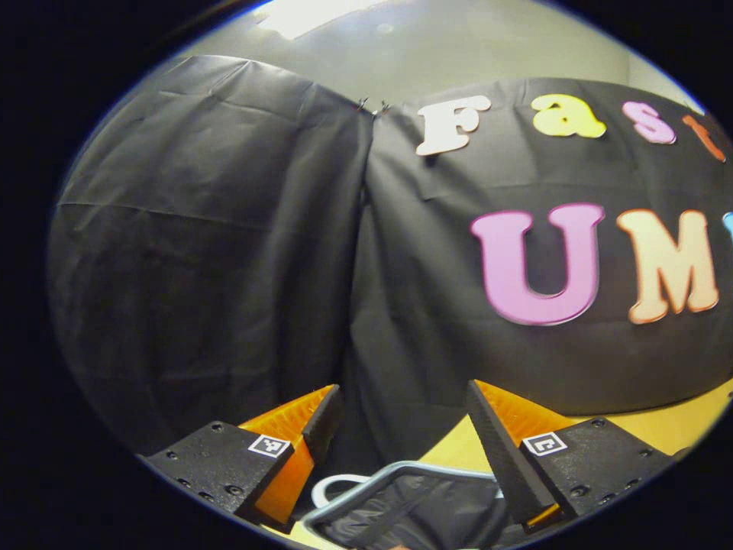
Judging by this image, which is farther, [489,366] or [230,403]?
[489,366]

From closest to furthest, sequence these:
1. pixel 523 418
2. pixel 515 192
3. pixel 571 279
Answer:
pixel 523 418 < pixel 571 279 < pixel 515 192

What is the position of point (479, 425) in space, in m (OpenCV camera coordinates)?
(0.056, 0.091, 0.096)

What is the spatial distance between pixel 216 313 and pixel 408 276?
1.682 ft

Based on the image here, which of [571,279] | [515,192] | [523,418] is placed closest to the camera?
[523,418]

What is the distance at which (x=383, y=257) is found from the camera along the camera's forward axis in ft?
2.430

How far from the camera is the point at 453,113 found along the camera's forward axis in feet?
2.145

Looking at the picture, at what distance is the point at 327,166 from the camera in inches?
27.53

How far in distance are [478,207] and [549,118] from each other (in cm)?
45.0

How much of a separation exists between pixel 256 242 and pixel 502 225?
0.590 metres

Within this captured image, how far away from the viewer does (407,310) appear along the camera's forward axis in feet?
2.261

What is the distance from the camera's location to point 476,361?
0.554 meters

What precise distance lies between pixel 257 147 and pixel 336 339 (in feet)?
2.177

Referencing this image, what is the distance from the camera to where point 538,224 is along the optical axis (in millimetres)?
452

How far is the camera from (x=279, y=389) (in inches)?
20.94

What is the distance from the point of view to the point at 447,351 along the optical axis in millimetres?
608

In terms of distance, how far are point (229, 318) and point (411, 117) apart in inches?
38.77

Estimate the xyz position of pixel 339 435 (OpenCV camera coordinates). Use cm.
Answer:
(-11.5, 59.4, 64.0)

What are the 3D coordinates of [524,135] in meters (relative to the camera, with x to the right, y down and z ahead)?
(0.432, -0.468, 0.483)

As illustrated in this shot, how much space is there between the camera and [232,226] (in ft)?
1.648

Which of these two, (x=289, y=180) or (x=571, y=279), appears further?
(x=289, y=180)

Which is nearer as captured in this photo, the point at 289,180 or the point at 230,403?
the point at 230,403

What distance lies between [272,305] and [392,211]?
0.455m
